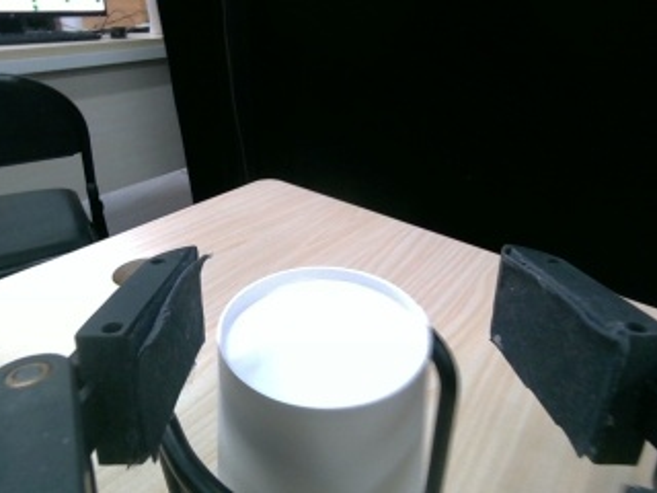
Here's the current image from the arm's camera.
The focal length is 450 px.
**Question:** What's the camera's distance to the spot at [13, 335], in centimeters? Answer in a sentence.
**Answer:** The camera is separated from the spot at [13, 335] by 32.5 centimeters.

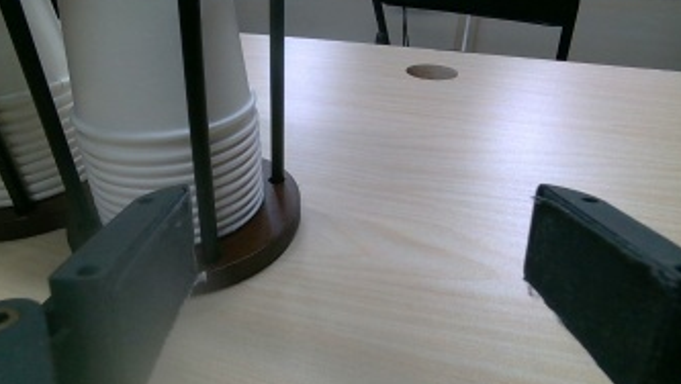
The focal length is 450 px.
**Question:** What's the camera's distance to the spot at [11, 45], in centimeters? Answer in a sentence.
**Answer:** The camera is separated from the spot at [11, 45] by 18.1 centimeters.

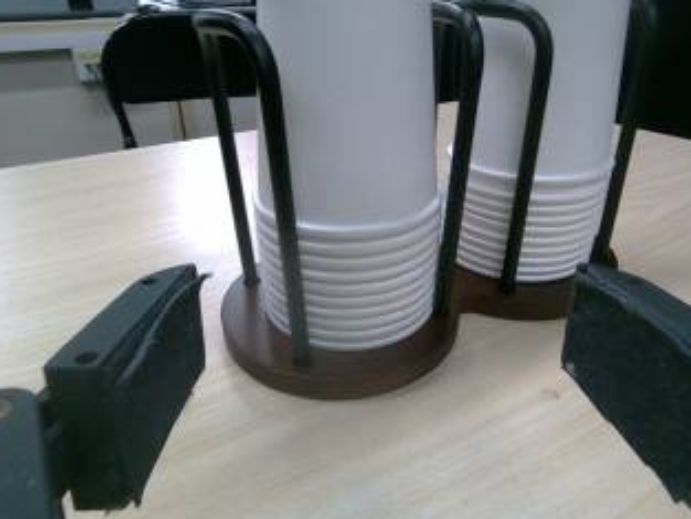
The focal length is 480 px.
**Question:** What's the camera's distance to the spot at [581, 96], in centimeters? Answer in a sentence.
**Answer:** The camera is separated from the spot at [581, 96] by 19.4 centimeters.

